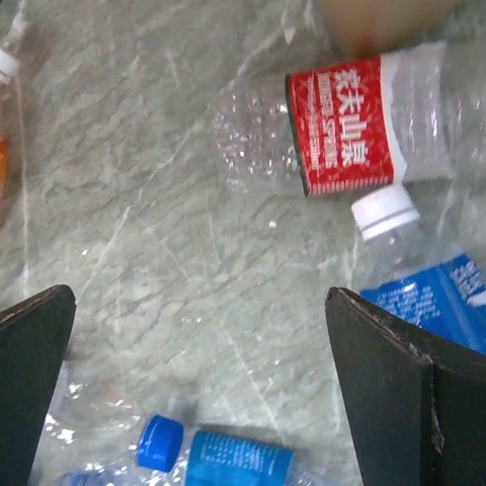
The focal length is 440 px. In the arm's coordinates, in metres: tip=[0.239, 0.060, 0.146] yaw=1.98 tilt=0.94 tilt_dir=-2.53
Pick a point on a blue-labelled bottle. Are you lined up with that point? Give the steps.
Blue-labelled bottle: at (219, 460)
Going straight down, the gripper lands at: (265, 278)
Gap right in the picture ≈ -0.025 m
Gap up in the picture ≈ -0.109 m
Picture right, in the arm's axes = (cos(yaw), sin(yaw)) = (cos(1.98), sin(1.98)) = (-0.398, 0.917)
Picture up, in the arm's axes = (-sin(yaw), cos(yaw)) = (-0.917, -0.398)
Move = gap right × picture right + gap up × picture up = -0.025 × (-0.398, 0.917) + (-0.109) × (-0.917, -0.398) = (0.110, 0.020) m
Target = tip + move = (0.239, 0.060) + (0.110, 0.020) = (0.349, 0.080) m
Length of the move = √(0.110² + 0.020²) = 0.112 m
Lined up (within 0.02 m)? 0.112 ≥ 0.02, so no
